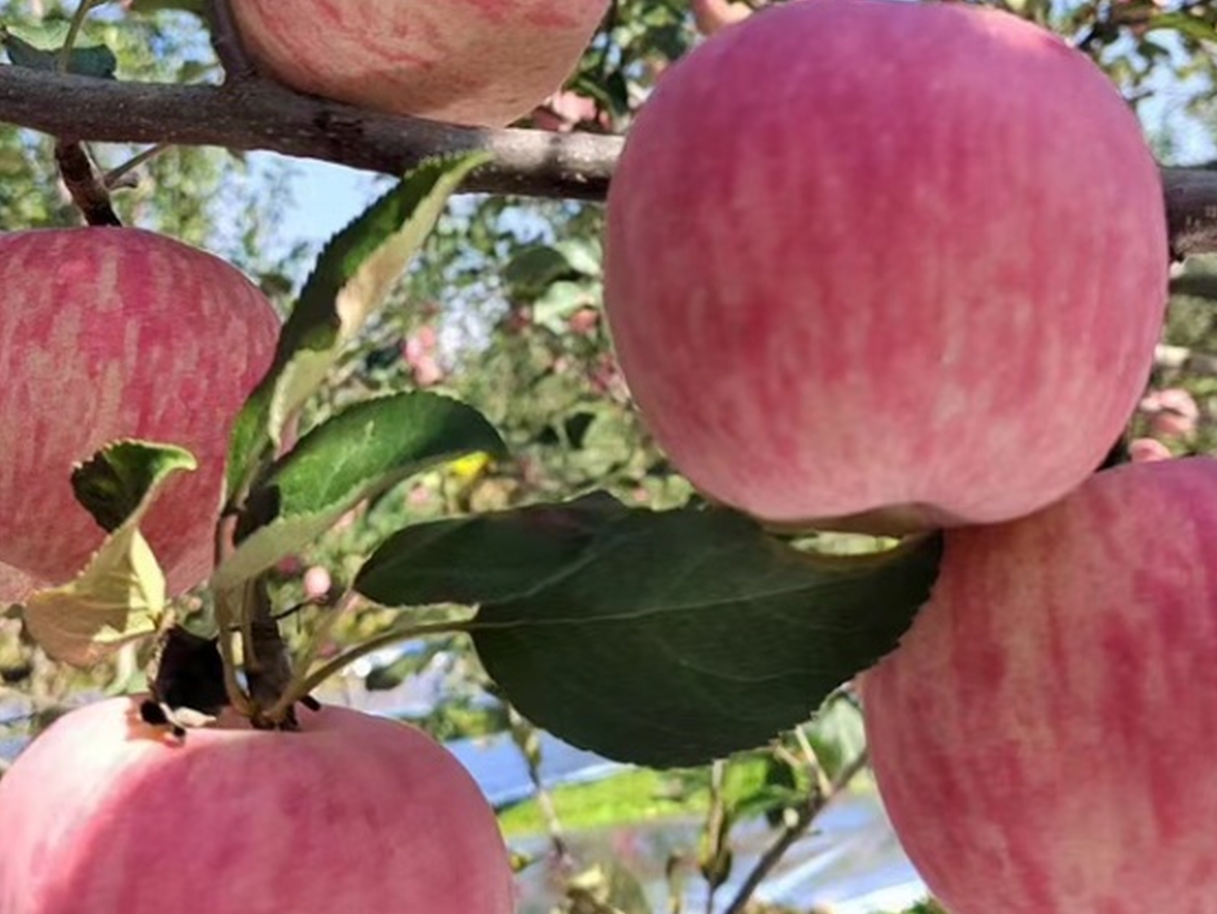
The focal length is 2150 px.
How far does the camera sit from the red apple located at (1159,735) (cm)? about 31.9 centimetres
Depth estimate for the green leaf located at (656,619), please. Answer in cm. about 30.2 centimetres
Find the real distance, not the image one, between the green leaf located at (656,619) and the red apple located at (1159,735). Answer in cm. about 7.9 centimetres
